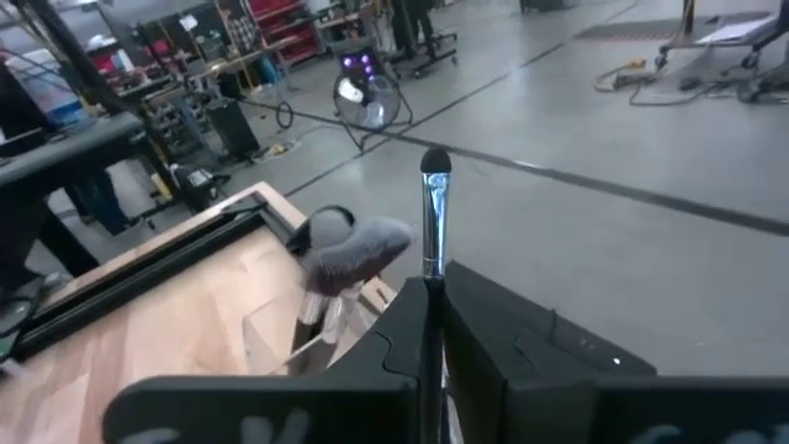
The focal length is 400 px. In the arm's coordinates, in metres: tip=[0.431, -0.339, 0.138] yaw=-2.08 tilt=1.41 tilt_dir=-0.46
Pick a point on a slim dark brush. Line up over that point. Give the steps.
Slim dark brush: at (434, 222)
Where the gripper would land: (434, 291)
Gap right in the image ~ 0.004 m
Gap up in the image ~ 0.000 m
Image right, in the arm's axes = (cos(yaw), sin(yaw)) = (cos(-2.08), sin(-2.08)) = (-0.487, -0.873)
Image up, in the arm's axes = (-sin(yaw), cos(yaw)) = (0.873, -0.487)
Move = gap right * image right + gap up * image up = 0.004 * (-0.487, -0.873) + 0.000 * (0.873, -0.487) = (-0.002, -0.003) m
Target = tip + move = (0.431, -0.339) + (-0.002, -0.003) = (0.429, -0.342) m
Length of the move = sqrt((-0.002)**2 + (-0.003)**2) = 0.004 m
Lined up already (within 0.02 m)? 0.004 < 0.02, so yes
